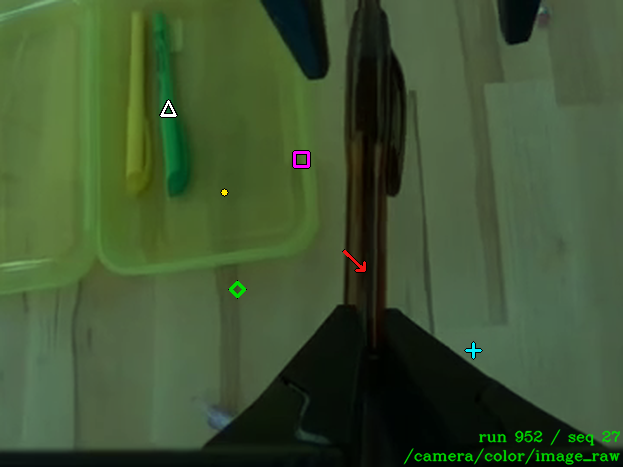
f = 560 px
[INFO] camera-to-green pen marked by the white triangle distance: 38.0 cm
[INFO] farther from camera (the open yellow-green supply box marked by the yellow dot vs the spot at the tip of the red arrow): The open yellow-green supply box marked by the yellow dot
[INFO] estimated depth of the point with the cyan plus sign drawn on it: 32.7 cm
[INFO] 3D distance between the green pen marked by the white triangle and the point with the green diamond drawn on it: 13.3 cm
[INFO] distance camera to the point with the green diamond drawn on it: 35.6 cm
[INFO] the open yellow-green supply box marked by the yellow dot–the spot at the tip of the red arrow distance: 27.5 cm
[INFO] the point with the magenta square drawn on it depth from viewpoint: 36.8 cm
